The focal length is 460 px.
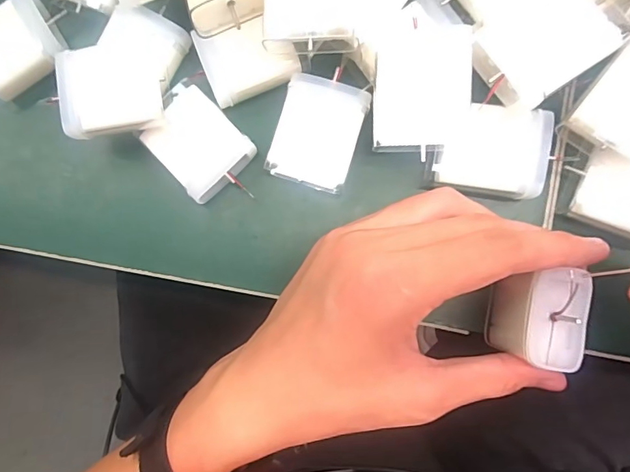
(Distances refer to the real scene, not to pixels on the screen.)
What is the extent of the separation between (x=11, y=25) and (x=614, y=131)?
0.30m

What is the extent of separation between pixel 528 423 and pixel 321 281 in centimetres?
30.7

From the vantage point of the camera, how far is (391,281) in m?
0.17

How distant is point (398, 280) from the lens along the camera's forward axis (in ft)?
0.56

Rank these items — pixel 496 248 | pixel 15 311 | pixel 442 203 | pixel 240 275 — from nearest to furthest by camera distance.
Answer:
pixel 496 248, pixel 442 203, pixel 240 275, pixel 15 311

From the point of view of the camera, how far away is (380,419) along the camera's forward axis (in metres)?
0.20

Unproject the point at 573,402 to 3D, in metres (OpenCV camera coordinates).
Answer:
(0.206, 0.136, 0.400)

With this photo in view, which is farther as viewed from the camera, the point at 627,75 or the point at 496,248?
the point at 627,75

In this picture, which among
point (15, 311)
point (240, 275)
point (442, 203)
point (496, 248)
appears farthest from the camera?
point (15, 311)

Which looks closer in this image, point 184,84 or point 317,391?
point 317,391

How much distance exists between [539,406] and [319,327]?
304 mm

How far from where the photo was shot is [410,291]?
0.17 metres

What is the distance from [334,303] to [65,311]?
3.315ft

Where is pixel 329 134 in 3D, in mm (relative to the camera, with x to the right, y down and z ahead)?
(6, -50, 232)

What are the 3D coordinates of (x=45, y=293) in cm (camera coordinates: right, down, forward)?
(-60.5, 12.9, 96.1)

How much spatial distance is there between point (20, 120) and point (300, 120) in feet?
0.53

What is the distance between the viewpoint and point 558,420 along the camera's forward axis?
0.40 meters

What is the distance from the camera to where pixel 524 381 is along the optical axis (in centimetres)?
21.2

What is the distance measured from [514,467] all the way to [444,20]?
1.154 ft

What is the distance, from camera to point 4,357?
935 mm

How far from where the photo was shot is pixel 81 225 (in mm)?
244

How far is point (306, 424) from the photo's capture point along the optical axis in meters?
0.20
